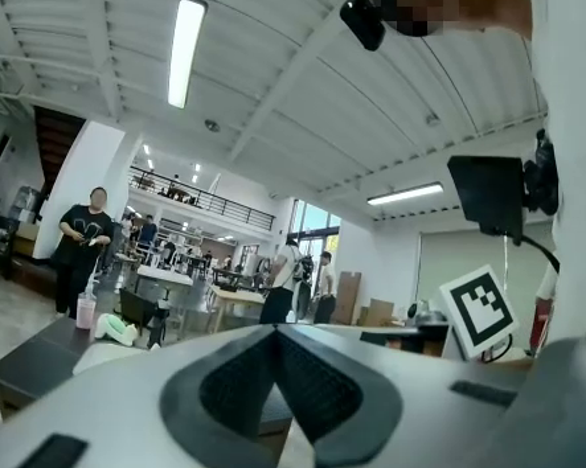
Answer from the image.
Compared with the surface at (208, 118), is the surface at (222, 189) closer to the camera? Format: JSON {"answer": false}
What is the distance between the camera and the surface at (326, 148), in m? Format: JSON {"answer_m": 2.48}
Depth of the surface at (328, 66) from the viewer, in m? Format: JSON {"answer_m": 1.35}
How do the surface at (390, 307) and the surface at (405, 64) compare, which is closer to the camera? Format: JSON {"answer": "surface at (405, 64)"}
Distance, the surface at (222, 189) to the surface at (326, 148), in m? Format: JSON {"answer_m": 2.79}
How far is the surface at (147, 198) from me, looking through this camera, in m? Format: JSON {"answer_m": 4.09}
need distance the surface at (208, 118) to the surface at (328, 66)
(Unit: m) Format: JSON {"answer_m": 1.62}
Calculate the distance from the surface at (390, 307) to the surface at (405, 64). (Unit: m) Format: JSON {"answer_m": 3.95}
